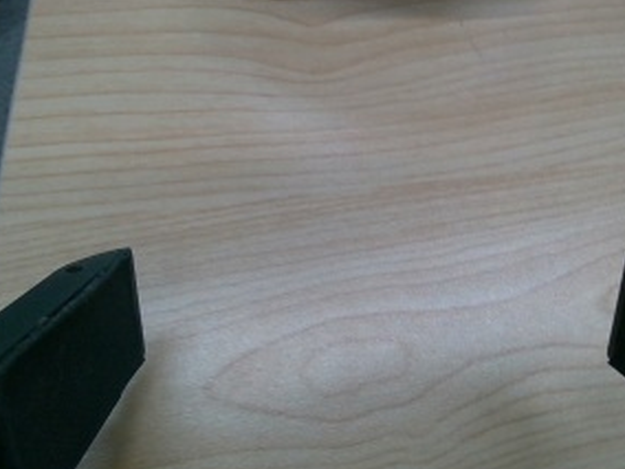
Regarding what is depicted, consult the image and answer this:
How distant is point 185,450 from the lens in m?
0.096

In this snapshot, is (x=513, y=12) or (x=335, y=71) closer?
(x=335, y=71)

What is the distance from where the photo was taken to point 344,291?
0.382ft

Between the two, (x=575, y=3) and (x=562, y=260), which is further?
(x=575, y=3)

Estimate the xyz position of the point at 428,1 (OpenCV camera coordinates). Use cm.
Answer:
(4.5, -9.0, 18.3)

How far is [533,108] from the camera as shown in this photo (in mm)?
156

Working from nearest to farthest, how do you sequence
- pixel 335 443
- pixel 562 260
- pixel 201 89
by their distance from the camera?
pixel 335 443
pixel 562 260
pixel 201 89

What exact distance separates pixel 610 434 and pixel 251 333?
3.30 inches

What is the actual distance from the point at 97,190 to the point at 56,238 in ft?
0.053

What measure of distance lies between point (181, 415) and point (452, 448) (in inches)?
2.26

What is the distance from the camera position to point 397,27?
0.173 m

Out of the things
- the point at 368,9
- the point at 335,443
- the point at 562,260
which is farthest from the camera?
the point at 368,9

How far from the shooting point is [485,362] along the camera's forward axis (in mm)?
110

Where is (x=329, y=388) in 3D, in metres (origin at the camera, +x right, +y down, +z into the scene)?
(0.004, 0.034, 0.104)

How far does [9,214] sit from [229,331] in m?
0.063

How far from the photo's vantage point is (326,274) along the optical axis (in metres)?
0.119

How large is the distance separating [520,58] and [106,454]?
0.572ft

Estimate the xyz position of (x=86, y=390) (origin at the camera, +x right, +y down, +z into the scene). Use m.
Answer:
(-0.033, 0.023, 0.072)

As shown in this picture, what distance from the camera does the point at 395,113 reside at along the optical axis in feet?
0.490

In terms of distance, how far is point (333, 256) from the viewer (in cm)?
12.1

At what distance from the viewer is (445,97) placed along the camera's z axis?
0.508 ft

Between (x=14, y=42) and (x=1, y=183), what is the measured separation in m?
1.240

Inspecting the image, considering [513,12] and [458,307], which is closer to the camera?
[458,307]
